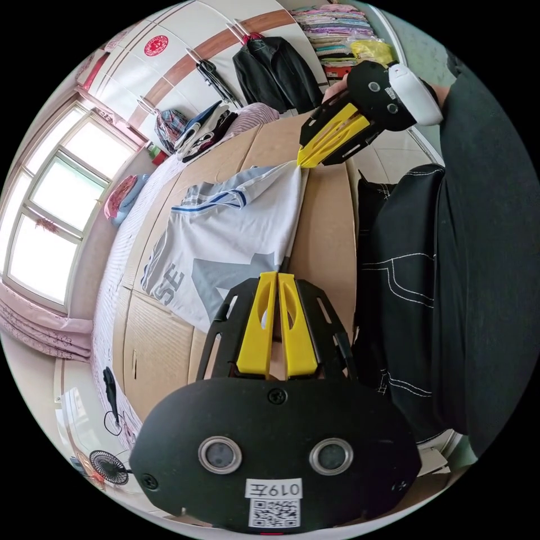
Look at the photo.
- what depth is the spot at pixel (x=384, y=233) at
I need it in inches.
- about 8.5 in
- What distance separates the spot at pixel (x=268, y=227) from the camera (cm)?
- about 30.3 cm
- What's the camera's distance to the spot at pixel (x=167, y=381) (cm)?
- about 31.7 cm
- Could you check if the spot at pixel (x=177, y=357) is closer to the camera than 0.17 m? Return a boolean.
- false
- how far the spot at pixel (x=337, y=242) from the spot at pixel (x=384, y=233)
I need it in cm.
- about 8.4 cm
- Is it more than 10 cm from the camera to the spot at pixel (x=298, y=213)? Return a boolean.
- true
